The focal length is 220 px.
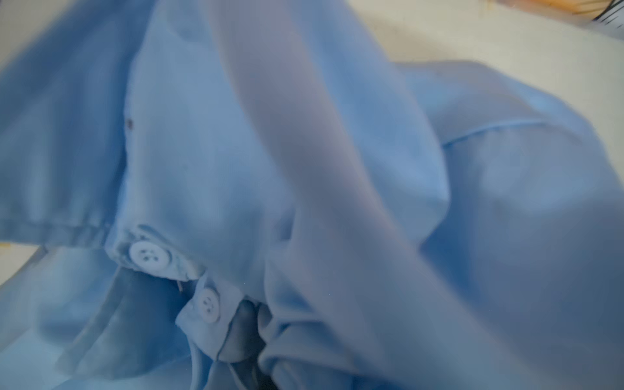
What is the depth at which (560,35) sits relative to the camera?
0.174 metres

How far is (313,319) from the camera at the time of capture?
7.6cm

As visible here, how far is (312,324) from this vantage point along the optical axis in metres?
0.075

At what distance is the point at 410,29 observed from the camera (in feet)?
0.544

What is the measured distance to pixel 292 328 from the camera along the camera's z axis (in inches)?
2.96

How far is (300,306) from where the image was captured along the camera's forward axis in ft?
0.258

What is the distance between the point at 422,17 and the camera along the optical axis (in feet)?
0.549

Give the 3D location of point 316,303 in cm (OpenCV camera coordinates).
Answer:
(0.4, 3.8, 7.8)

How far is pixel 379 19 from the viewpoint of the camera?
16.5 centimetres

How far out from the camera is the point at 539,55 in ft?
0.560

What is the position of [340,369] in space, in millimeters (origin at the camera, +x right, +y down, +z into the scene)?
(12, 55, 71)
